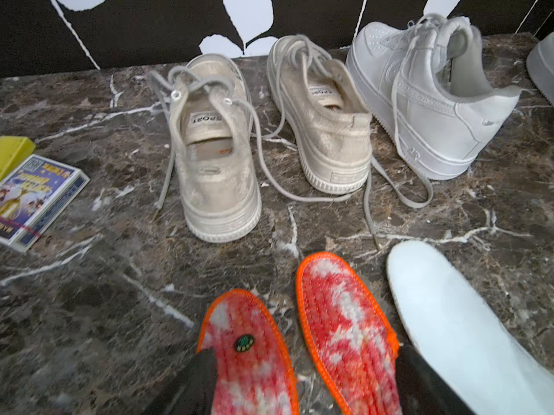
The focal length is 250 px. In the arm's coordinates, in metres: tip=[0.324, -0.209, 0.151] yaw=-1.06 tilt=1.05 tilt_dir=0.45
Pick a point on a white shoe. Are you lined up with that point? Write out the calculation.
White shoe: pixel (440, 119)
Going straight down, the gripper lands at: (286, 375)
Error right in the image ≈ 0.158 m
Error up in the image ≈ 0.220 m
Image right, in the arm's axes = (cos(yaw), sin(yaw)) = (cos(-1.06), sin(-1.06)) = (0.489, -0.872)
Image up, in the arm's axes = (-sin(yaw), cos(yaw)) = (0.872, 0.489)
Move = error right × image right + error up × image up = 0.158 × (0.489, -0.872) + 0.220 × (0.872, 0.489) = (0.269, -0.030) m
Goal = tip + move = (0.324, -0.209) + (0.269, -0.030) = (0.593, -0.239) m
Distance to move = √(0.269² + (-0.030)²) = 0.271 m
Lined up (within 0.02 m)? 0.271 ≥ 0.02, so no
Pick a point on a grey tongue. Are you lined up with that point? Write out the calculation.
Grey tongue: pixel (204, 124)
Going straight down, the gripper lands at: (286, 375)
Error right in the image ≈ -0.094 m
Error up in the image ≈ 0.211 m
Image right, in the arm's axes = (cos(yaw), sin(yaw)) = (cos(-1.06), sin(-1.06)) = (0.489, -0.872)
Image up, in the arm's axes = (-sin(yaw), cos(yaw)) = (0.872, 0.489)
Move = error right × image right + error up × image up = -0.094 × (0.489, -0.872) + 0.211 × (0.872, 0.489) = (0.138, 0.185) m
Goal = tip + move = (0.324, -0.209) + (0.138, 0.185) = (0.462, -0.024) m
Distance to move = √(0.138² + 0.185²) = 0.231 m
Lined up (within 0.02 m)? 0.231 ≥ 0.02, so no
